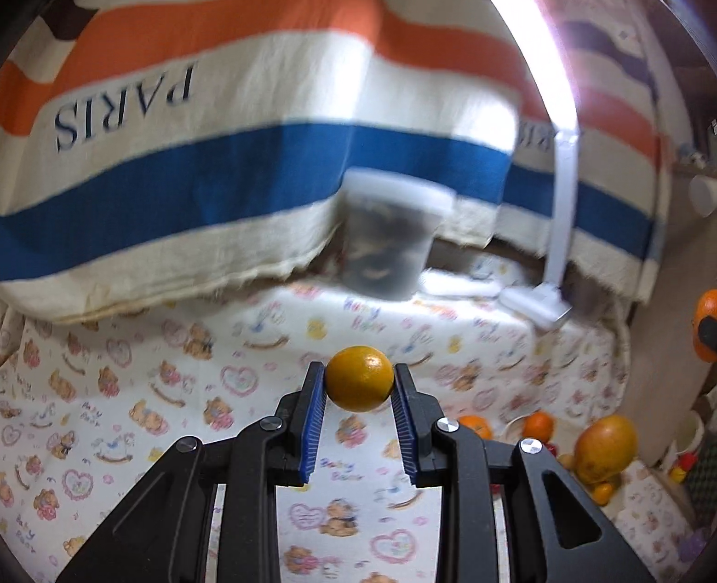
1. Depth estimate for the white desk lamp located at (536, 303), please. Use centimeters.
~29.2 cm
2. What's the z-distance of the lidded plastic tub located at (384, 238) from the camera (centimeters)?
~23.3 cm
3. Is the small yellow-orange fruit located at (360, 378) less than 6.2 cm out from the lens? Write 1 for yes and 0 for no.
0
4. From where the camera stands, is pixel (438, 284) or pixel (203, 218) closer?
Pixel (203, 218)
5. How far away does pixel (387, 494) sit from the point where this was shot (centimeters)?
~20.0 cm
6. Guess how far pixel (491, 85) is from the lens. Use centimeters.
~21.5 cm
